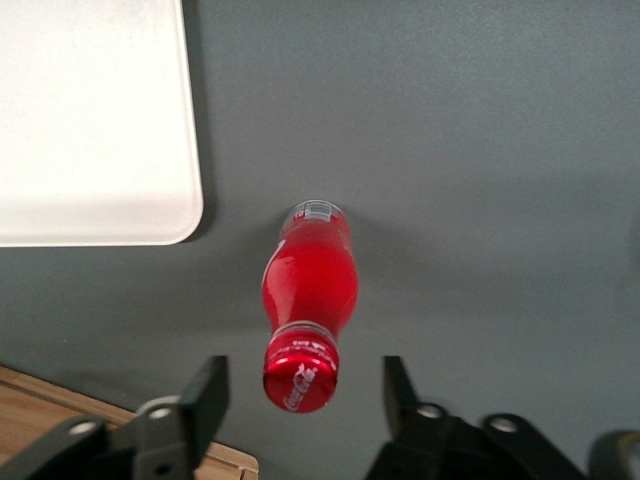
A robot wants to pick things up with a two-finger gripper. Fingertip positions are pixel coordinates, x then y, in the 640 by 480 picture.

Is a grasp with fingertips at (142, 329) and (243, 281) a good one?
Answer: No

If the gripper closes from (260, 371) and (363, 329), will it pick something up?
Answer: Yes

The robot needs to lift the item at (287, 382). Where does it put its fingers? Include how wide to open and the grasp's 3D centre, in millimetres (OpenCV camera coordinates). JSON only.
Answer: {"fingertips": [[243, 378], [371, 296]], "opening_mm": 68, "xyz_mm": [-8, 42, 164]}

